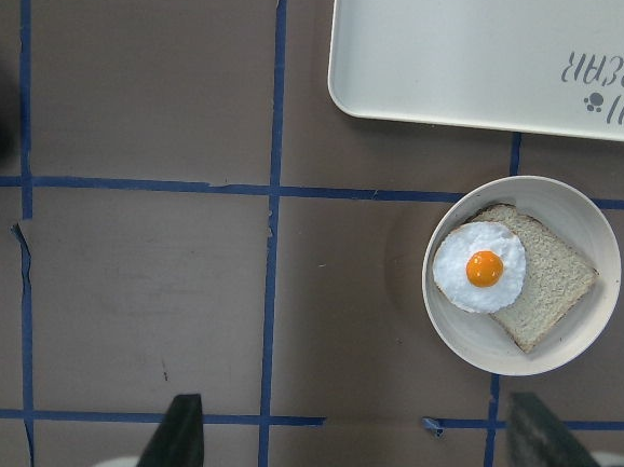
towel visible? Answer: no
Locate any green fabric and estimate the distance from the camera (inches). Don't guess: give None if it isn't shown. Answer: None
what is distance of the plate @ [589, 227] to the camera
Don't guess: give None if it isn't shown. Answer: 19.5 inches
